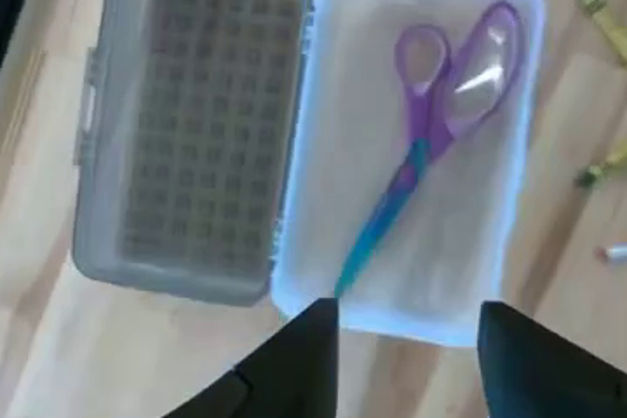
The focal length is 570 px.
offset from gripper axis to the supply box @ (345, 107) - Left 1 inch / up 0 inches
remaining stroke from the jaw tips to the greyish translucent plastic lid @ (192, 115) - 11 inches
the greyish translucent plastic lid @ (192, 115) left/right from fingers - Left 5 inches
